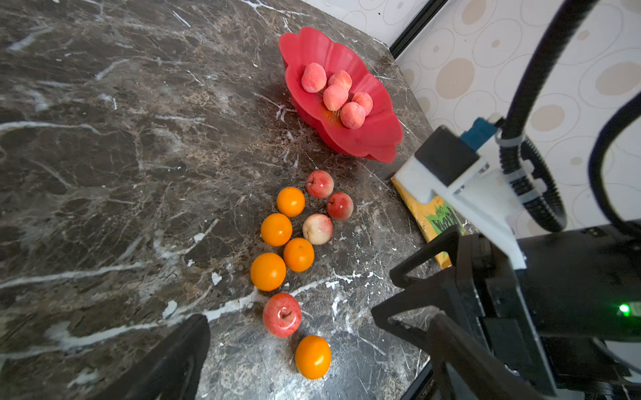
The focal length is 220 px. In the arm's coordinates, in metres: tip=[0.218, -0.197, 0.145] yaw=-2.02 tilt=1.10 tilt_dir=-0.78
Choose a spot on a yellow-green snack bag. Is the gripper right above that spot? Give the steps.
Yellow-green snack bag: at (432, 215)
Spot straight below the gripper: (231, 334)
Gap right in the picture ≈ 0.330 m
Gap up in the picture ≈ 0.184 m
Picture right, in the arm's axes = (cos(yaw), sin(yaw)) = (cos(-2.02), sin(-2.02)) = (-0.434, -0.901)
Picture up, in the arm's axes = (-sin(yaw), cos(yaw)) = (0.901, -0.434)
Move = gap right · picture right + gap up · picture up = 0.330 · (-0.434, -0.901) + 0.184 · (0.901, -0.434) = (0.023, -0.377) m
Target = tip + move = (0.218, -0.197) + (0.023, -0.377) = (0.241, -0.574) m
Distance to move = √(0.023² + (-0.377)²) = 0.378 m
Lined up (within 0.02 m)? 0.378 ≥ 0.02, so no
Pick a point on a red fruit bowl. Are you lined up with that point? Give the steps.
Red fruit bowl: at (378, 138)
Spot straight below the gripper: (231, 334)
Gap right in the picture ≈ 0.206 m
Gap up in the picture ≈ 0.303 m
Picture right, in the arm's axes = (cos(yaw), sin(yaw)) = (cos(-2.02), sin(-2.02)) = (-0.434, -0.901)
Picture up, in the arm's axes = (-sin(yaw), cos(yaw)) = (0.901, -0.434)
Move = gap right · picture right + gap up · picture up = 0.206 · (-0.434, -0.901) + 0.303 · (0.901, -0.434) = (0.184, -0.317) m
Target = tip + move = (0.218, -0.197) + (0.184, -0.317) = (0.402, -0.514) m
Distance to move = √(0.184² + (-0.317)²) = 0.367 m
Lined up (within 0.02 m)? 0.367 ≥ 0.02, so no
